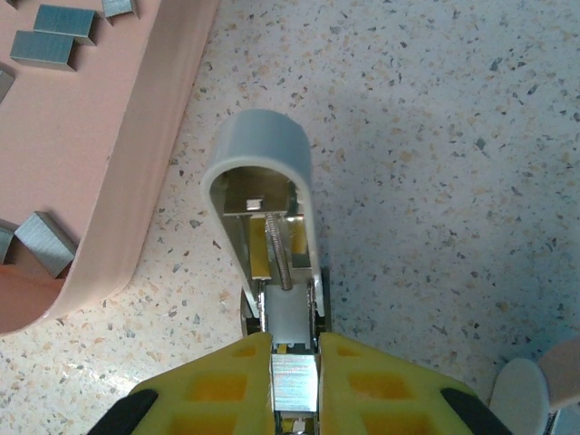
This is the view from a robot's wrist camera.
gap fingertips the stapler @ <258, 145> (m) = 0.057
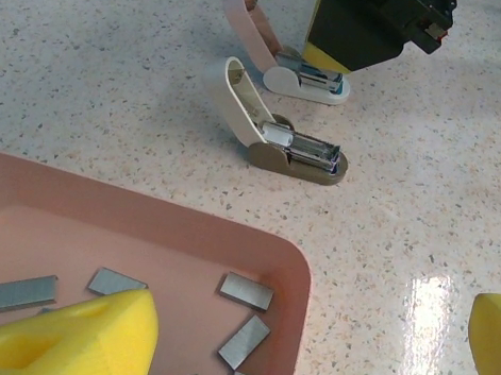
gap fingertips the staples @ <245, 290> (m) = 0.135
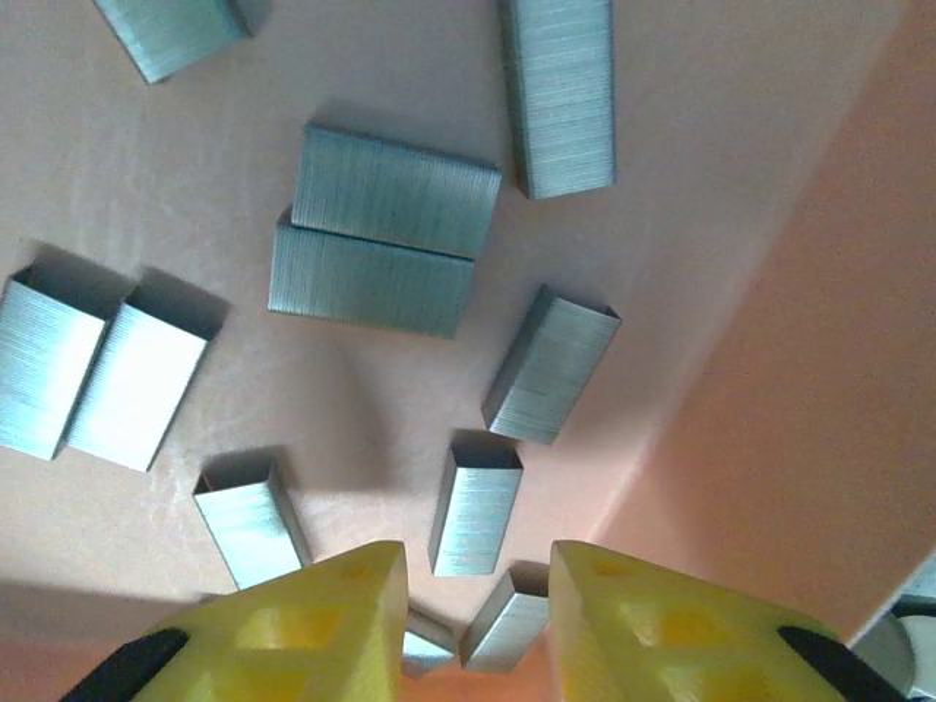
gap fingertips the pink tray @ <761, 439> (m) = 0.049
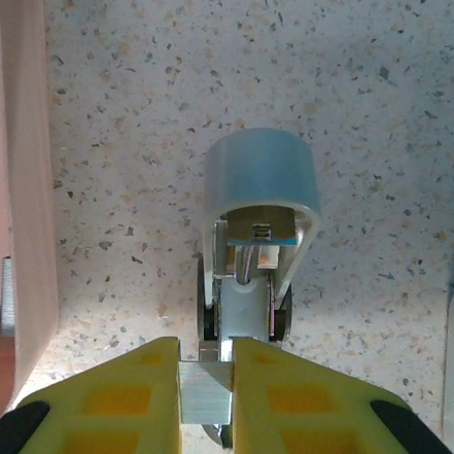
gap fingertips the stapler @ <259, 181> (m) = 0.047
